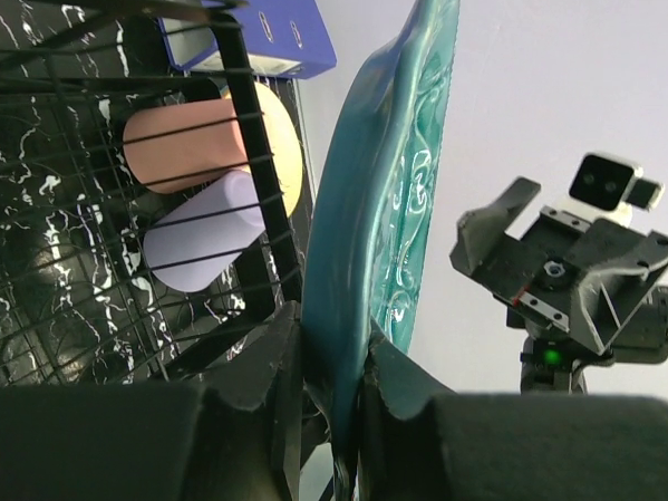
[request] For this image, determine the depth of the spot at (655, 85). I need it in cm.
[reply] 62.7 centimeters
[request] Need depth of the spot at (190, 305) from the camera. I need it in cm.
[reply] 52.5 centimeters
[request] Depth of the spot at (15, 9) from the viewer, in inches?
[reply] 14.3 inches
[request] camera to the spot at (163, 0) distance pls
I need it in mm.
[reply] 189 millimeters
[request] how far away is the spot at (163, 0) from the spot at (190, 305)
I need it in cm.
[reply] 39.1 centimeters
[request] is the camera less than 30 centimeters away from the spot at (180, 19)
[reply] yep
